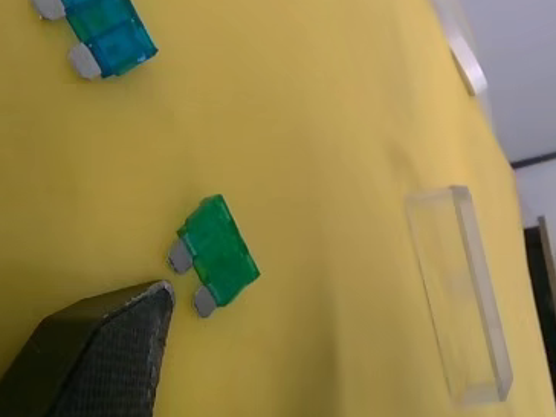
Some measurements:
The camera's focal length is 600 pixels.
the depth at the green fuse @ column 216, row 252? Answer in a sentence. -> From the lens, the green fuse @ column 216, row 252 is about 4.4 inches away.
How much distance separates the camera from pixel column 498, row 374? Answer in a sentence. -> The distance between the lens and pixel column 498, row 374 is 9.3 inches.
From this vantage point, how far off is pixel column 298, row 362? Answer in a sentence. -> The scene depth at pixel column 298, row 362 is 5.3 inches.
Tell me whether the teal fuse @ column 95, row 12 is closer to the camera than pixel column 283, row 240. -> yes
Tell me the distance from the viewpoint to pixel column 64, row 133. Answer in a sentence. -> From the lens, pixel column 64, row 133 is about 3.7 inches away.
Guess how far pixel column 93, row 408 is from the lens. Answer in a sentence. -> Pixel column 93, row 408 appears at a camera distance of 2.6 inches.
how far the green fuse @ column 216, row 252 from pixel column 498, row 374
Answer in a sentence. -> Measured point to point, the green fuse @ column 216, row 252 and pixel column 498, row 374 are 6.7 inches apart.
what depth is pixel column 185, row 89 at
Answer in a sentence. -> The depth of pixel column 185, row 89 is 4.9 inches.
